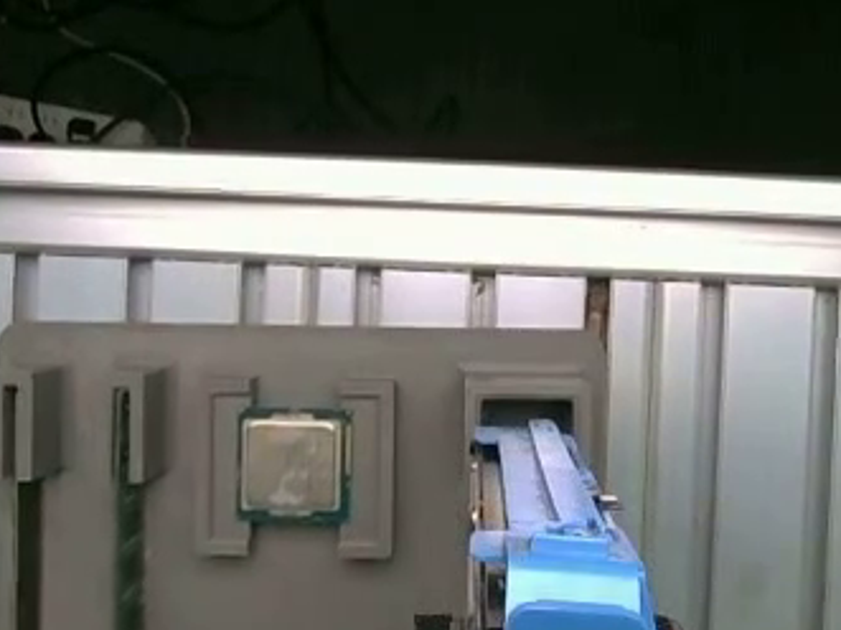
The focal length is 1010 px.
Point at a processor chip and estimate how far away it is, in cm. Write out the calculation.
Pixel: (296, 466)
Edges: (240, 467), (349, 467)
Size in pixels = 349 - 240 = 109 px
Actual size ~ 3.6 cm
Distance from the camera = focal length * actual size / size in pixels = 1010 * 3.6 / 109 = 33.4 cm
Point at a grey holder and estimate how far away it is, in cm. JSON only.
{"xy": [423, 372], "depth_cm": 34.1}
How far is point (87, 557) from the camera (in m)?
0.34
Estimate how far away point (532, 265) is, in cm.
35.1
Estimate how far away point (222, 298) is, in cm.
34.8
